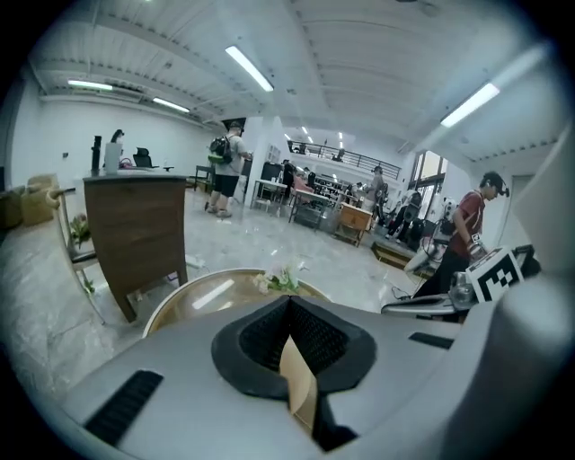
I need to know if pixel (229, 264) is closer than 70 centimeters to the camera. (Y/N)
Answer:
N
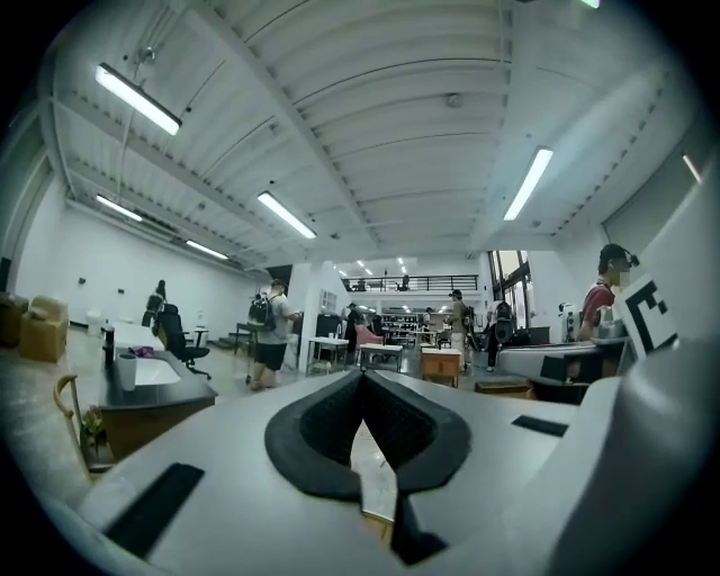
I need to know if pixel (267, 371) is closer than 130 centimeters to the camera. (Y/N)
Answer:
N
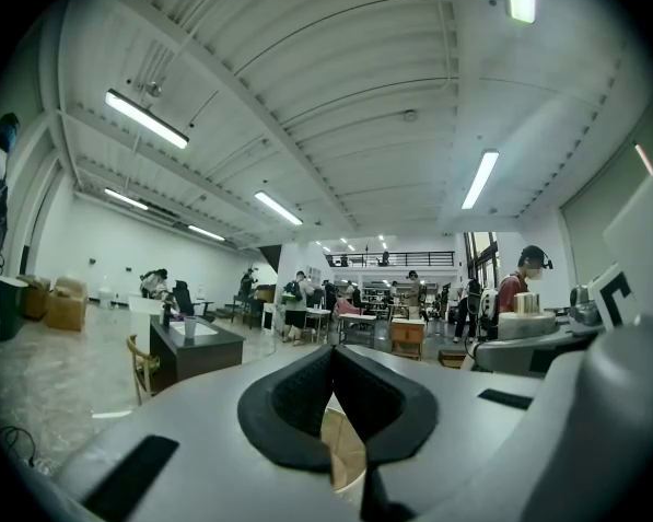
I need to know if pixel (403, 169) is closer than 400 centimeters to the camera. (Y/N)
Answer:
Y
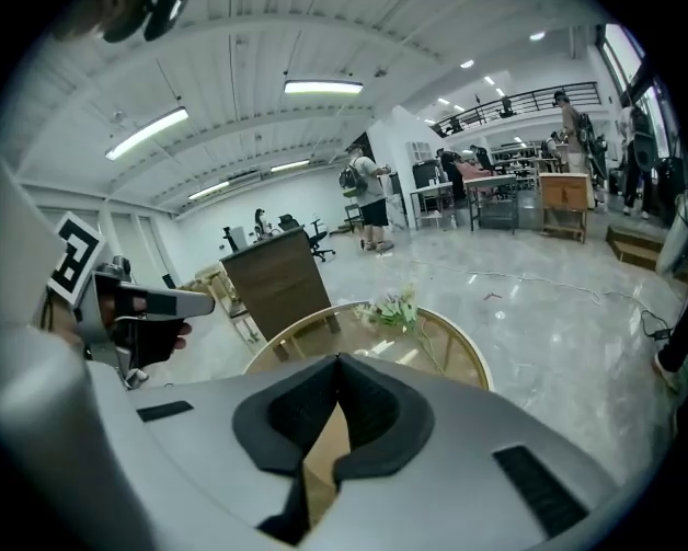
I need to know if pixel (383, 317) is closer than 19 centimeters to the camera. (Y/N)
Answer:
N
